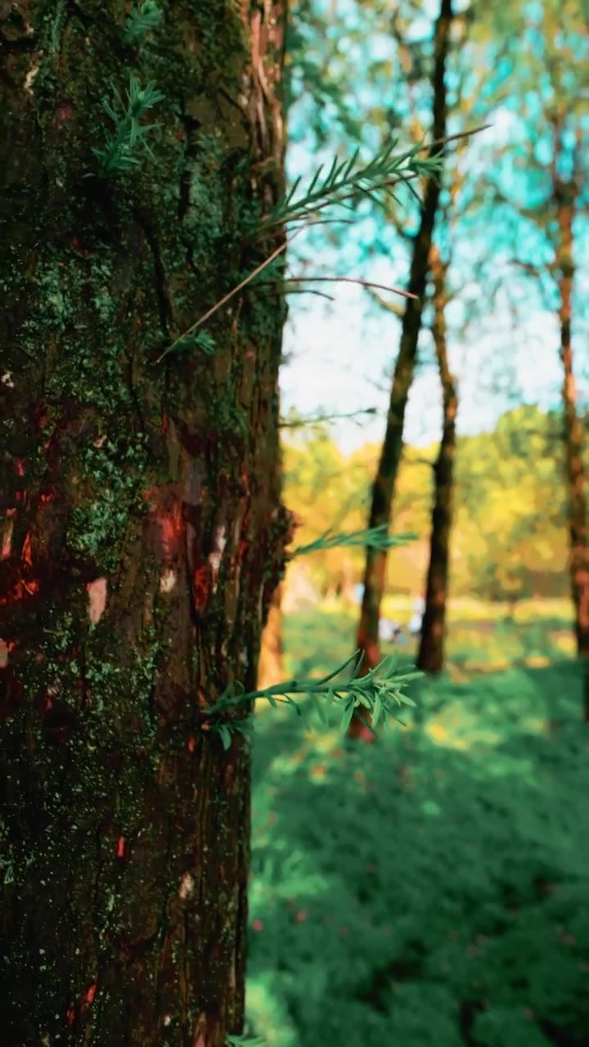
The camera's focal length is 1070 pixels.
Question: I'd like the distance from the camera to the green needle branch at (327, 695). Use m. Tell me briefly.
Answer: The green needle branch at (327, 695) sits about 0.539 m away.

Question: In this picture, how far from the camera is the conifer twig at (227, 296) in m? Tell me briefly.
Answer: The conifer twig at (227, 296) sits about 0.551 m away.

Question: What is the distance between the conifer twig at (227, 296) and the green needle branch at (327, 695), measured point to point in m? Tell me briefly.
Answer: Around 0.210 m.

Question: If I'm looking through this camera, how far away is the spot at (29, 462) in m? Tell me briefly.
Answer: 0.533 m or so.

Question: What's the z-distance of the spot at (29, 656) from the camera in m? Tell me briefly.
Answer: Roughly 0.532 m.

